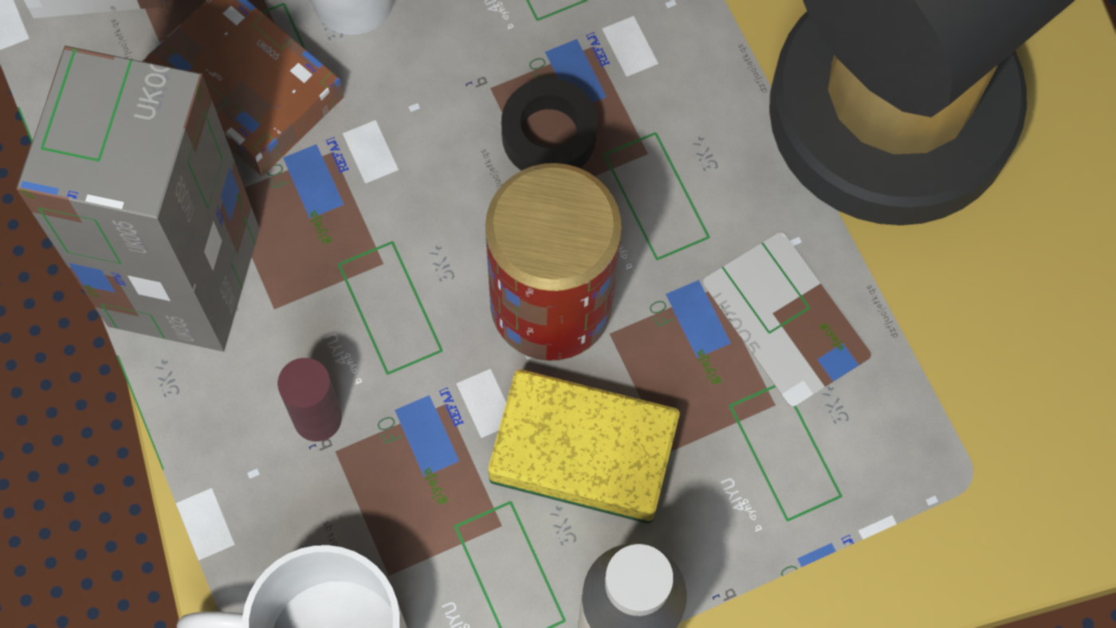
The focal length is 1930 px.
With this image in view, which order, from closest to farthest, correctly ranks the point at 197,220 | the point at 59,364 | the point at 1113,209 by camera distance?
the point at 197,220 → the point at 1113,209 → the point at 59,364

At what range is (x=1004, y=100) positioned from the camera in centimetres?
105.2

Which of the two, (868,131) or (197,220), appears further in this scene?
(868,131)

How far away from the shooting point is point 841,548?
3.304 ft

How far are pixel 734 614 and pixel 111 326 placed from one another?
1.197 feet

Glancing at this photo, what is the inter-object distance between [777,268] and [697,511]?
14.3cm

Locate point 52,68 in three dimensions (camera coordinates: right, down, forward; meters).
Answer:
(-0.285, -0.139, 1.090)

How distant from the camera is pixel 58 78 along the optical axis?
2.862 feet

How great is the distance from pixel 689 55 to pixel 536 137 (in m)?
0.10

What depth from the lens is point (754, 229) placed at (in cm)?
106.4

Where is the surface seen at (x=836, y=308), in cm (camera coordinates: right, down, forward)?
(15.1, -0.3, 104.9)

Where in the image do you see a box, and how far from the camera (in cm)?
(142,196), 85.5 cm

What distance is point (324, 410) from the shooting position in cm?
97.9

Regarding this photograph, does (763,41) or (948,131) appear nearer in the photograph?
(948,131)

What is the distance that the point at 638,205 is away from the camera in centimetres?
106.7

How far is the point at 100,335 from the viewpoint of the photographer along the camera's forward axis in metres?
1.86

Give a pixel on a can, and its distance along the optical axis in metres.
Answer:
[552,260], 0.926 metres

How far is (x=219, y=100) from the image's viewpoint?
1056 mm

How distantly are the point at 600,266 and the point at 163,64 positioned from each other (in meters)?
0.30
